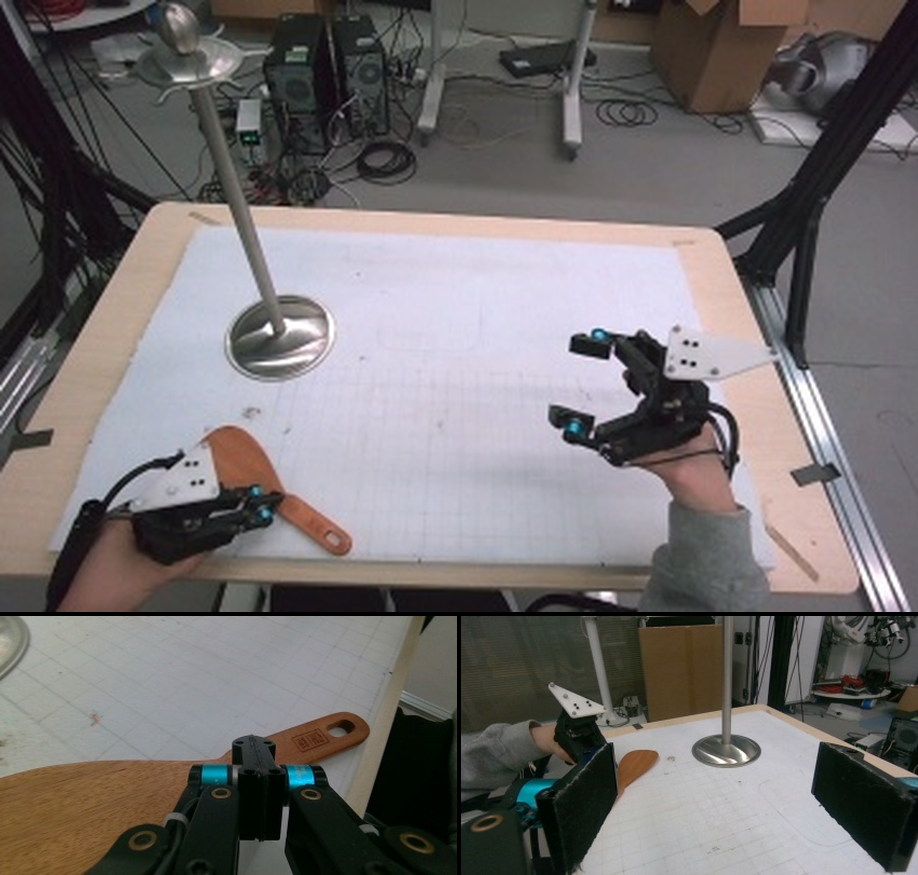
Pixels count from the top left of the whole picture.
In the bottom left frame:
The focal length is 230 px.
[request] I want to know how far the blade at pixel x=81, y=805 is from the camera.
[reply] About 9.4 cm.
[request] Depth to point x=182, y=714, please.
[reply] About 14.2 cm.
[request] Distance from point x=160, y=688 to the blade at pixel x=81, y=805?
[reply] About 8.7 cm.
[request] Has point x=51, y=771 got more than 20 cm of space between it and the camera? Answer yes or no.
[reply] No.
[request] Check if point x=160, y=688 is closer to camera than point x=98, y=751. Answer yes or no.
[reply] No.
